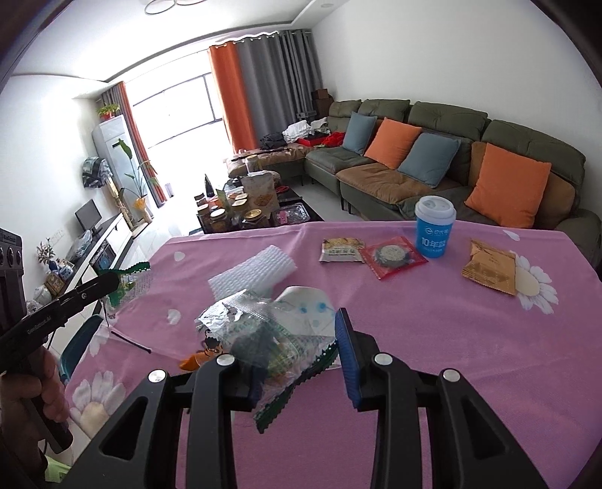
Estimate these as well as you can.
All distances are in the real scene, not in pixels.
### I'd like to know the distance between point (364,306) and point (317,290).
about 6.5 cm

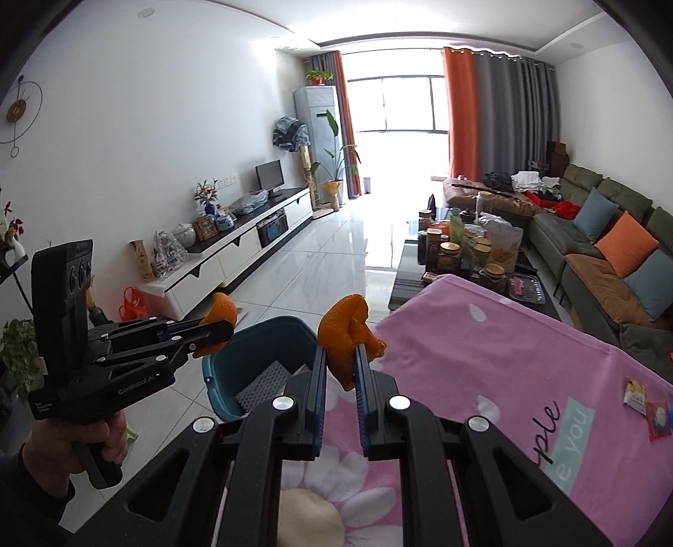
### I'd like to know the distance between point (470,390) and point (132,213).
about 195.8 cm

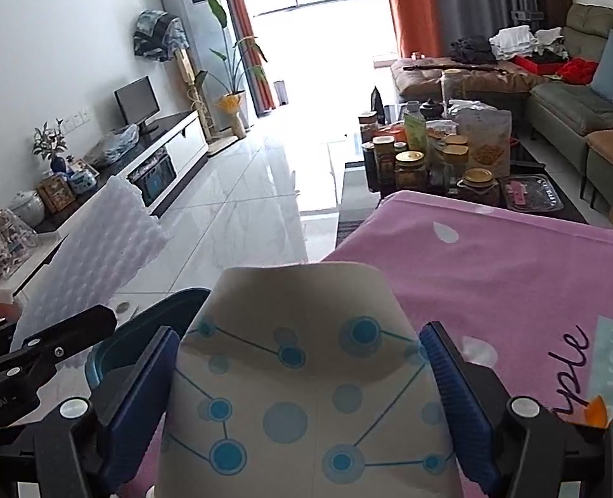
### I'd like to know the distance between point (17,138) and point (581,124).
about 281.2 cm

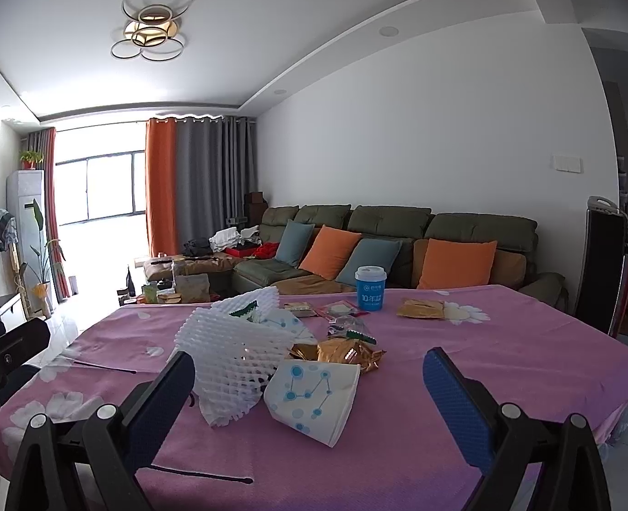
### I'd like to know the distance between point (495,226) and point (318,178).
about 195.4 cm

